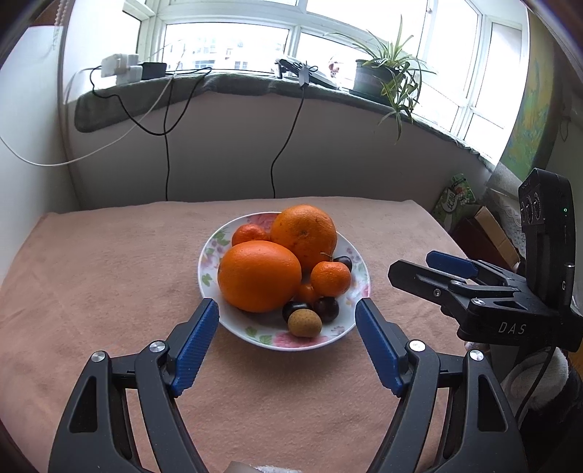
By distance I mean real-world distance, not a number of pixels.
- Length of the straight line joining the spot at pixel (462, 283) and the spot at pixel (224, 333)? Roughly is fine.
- Roughly 19 centimeters
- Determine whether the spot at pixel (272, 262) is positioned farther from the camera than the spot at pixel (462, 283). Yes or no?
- Yes
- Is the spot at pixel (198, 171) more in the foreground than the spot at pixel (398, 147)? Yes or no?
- Yes
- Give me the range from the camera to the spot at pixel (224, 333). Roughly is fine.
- Roughly 19 centimeters
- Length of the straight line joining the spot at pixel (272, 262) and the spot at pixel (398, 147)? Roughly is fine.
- Roughly 55 centimeters
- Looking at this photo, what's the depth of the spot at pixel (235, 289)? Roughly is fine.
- Roughly 17 centimeters
